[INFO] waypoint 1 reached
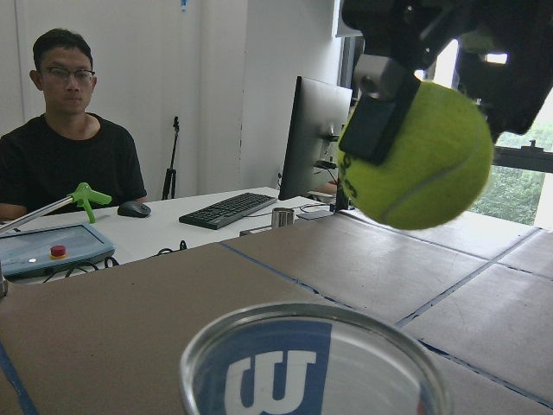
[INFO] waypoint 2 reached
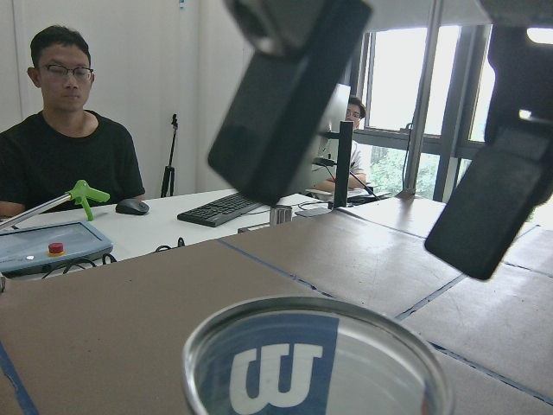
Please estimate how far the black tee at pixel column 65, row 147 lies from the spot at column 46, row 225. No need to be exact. 0.3 meters.
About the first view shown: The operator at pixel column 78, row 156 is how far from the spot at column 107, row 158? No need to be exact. 0.1 meters.
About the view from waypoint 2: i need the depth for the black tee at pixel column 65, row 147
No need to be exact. 1.3 meters.
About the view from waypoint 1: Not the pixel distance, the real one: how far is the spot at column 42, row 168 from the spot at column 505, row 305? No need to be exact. 1.3 meters.
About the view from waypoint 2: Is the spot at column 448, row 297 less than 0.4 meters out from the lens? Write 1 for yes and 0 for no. 0
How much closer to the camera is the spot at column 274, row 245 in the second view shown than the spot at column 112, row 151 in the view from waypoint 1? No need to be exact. 0.5 meters.
